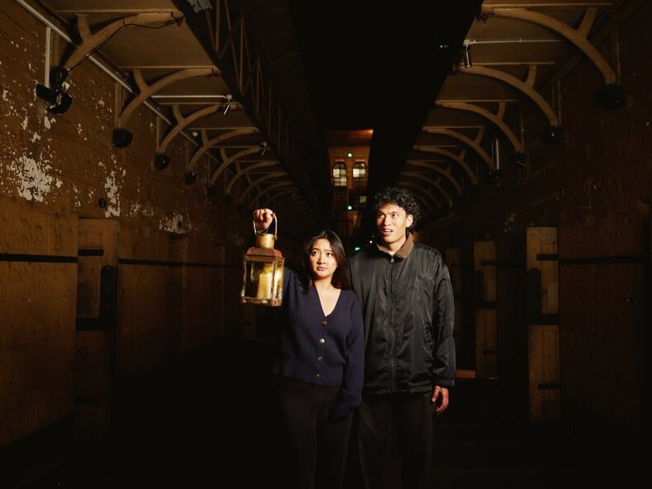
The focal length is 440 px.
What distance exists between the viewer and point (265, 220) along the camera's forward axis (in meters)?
2.09

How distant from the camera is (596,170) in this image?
408 centimetres

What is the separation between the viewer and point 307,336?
2.40 meters

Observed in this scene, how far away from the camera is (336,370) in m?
2.39

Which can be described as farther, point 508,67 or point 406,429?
point 508,67

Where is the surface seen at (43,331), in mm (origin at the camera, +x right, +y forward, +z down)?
(-2490, 3954, 772)

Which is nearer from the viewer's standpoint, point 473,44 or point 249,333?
point 473,44

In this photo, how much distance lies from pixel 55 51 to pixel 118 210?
75.4 inches

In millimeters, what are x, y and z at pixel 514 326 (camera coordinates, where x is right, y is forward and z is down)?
(2706, 6272, 1187)

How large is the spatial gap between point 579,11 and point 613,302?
255cm

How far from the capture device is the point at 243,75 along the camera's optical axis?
589cm

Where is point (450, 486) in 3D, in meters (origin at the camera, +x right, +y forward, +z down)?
(0.94, 3.32, 1.84)

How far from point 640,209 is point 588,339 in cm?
145

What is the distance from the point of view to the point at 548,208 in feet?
16.8

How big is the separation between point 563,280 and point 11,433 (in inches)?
208

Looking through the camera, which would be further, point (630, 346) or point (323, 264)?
point (630, 346)

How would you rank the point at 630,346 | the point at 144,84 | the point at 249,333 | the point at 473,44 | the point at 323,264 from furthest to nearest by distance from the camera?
the point at 249,333, the point at 144,84, the point at 473,44, the point at 630,346, the point at 323,264

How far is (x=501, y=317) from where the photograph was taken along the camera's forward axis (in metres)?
6.55

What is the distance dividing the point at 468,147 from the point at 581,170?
3.30m

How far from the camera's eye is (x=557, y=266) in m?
4.79

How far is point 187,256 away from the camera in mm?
7913

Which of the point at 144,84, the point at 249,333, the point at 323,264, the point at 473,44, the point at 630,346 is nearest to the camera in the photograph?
the point at 323,264

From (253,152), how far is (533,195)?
500 centimetres
